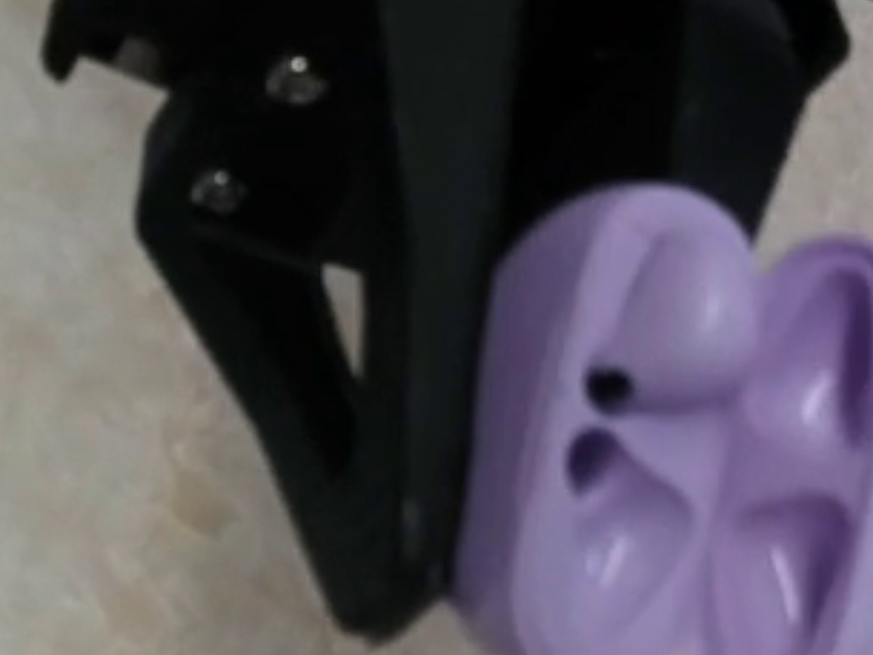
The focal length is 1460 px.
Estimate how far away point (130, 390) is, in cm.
39.1
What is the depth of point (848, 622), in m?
0.128
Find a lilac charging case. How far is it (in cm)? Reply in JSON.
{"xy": [751, 527], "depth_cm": 14.1}
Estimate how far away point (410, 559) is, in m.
0.134
